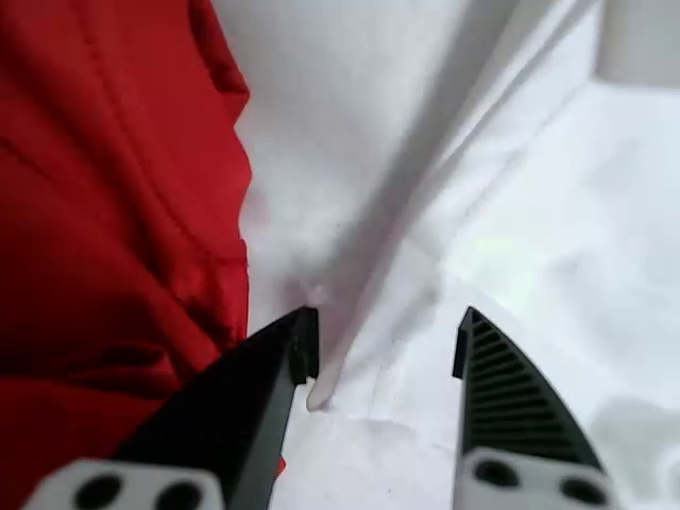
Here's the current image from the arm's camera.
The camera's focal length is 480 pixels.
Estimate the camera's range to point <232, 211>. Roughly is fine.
Approx. 13 cm
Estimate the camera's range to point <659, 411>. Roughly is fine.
Approx. 18 cm
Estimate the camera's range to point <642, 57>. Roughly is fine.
Approx. 11 cm
